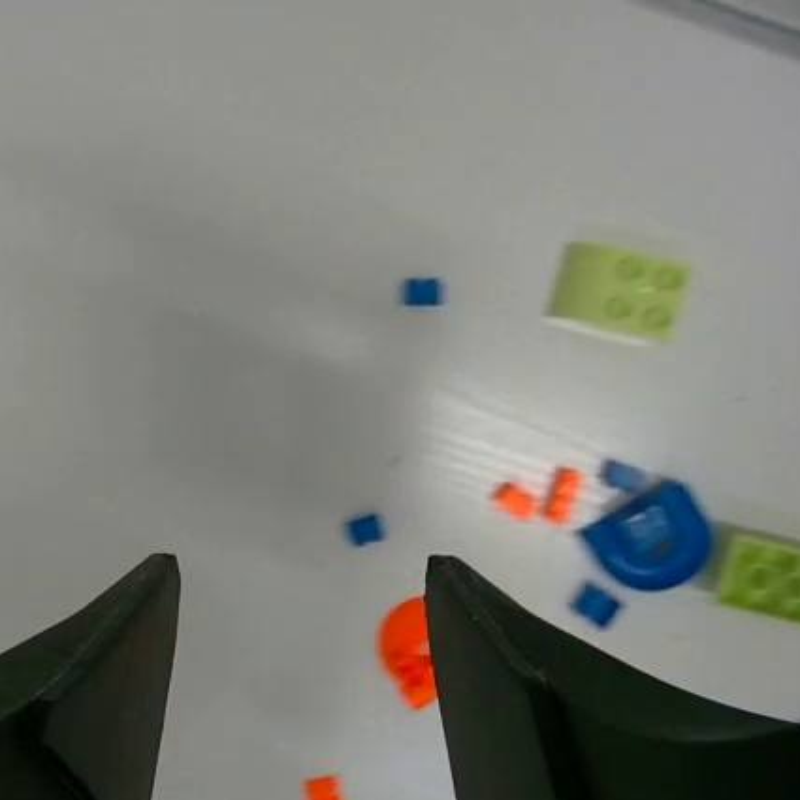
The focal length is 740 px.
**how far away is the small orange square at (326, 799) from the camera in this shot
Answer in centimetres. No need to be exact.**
36 centimetres

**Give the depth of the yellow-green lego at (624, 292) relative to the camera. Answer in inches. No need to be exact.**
12 inches

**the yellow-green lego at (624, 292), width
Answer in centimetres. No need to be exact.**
3 centimetres

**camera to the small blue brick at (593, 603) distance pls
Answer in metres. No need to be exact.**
0.33 metres

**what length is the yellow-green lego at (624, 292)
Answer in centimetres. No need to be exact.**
5 centimetres

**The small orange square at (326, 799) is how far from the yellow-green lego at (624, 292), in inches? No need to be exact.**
11 inches

